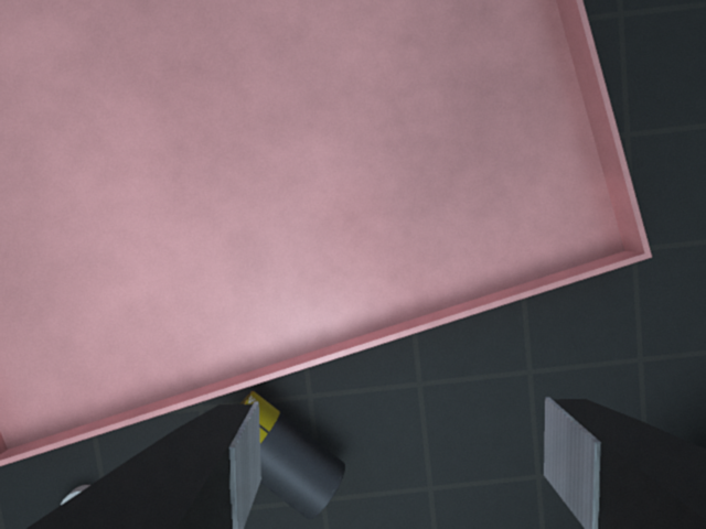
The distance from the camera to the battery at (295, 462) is 0.189 metres.
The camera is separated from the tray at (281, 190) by 0.200 metres.
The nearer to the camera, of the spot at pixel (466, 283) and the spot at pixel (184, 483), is the spot at pixel (184, 483).
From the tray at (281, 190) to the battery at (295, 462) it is 0.109 metres.
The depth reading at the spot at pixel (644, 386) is 0.212 metres.
